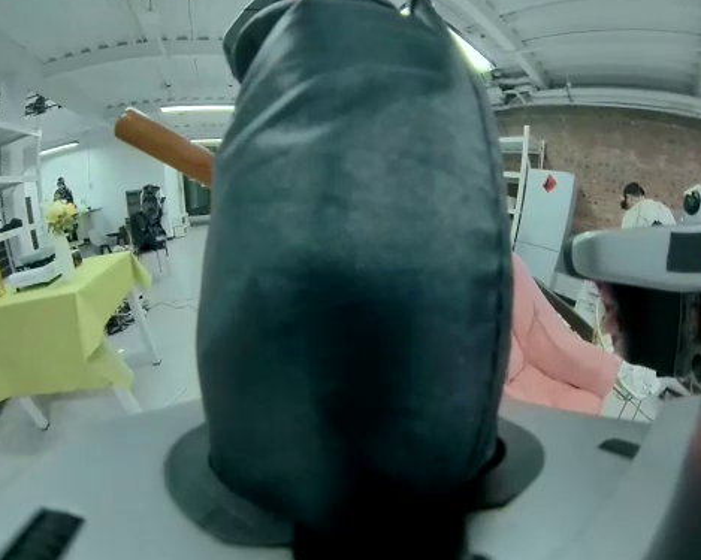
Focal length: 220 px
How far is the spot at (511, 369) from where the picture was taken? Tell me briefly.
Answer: That's 75 centimeters.
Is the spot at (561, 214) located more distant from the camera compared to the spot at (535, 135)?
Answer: No.
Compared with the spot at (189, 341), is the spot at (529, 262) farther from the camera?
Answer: Yes.
